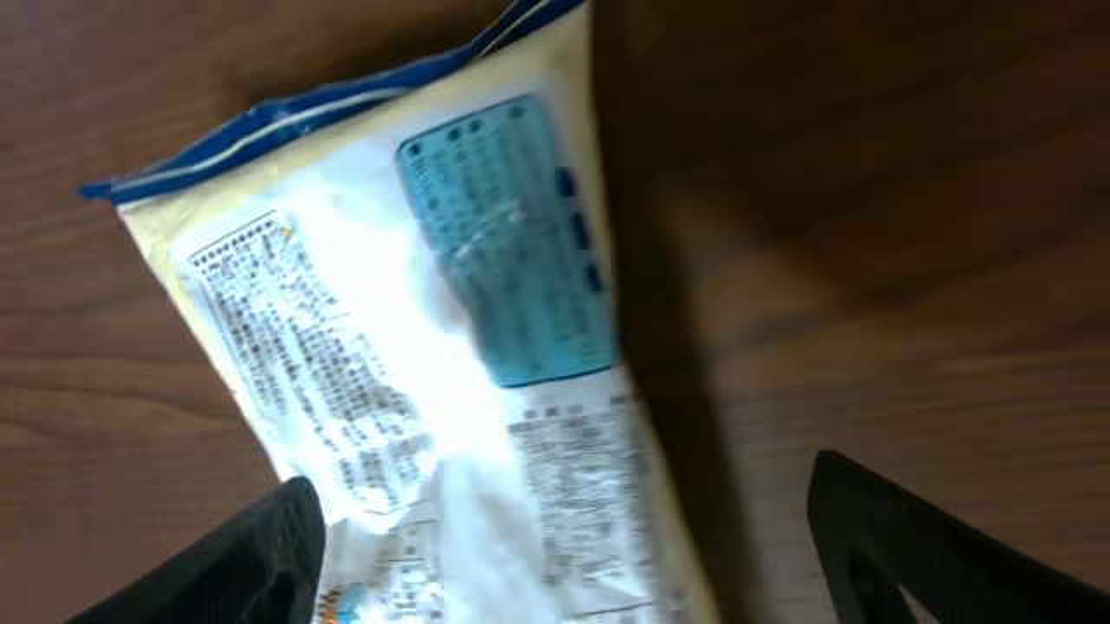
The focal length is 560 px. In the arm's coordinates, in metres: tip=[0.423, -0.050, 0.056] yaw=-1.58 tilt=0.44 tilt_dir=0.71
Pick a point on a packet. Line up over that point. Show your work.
Packet: pixel (372, 233)
Where the gripper would land: (588, 458)
Offset right in the image ≈ -0.050 m
Offset up in the image ≈ 0.049 m
Image right, in the arm's axes = (cos(yaw), sin(yaw)) = (cos(-1.58), sin(-1.58)) = (-0.009, -1.000)
Image up, in the arm's axes = (-sin(yaw), cos(yaw)) = (1.000, -0.009)
Move = offset right * image right + offset up * image up = -0.050 * (-0.009, -1.000) + 0.049 * (1.000, -0.009) = (0.049, 0.050) m
Target = tip + move = (0.423, -0.050) + (0.049, 0.050) = (0.472, 0.000) m
Distance to move = sqrt(0.049^2 + 0.050^2) = 0.070 m
Already lined up (within 0.02 m)? 0.070 >= 0.02, so no
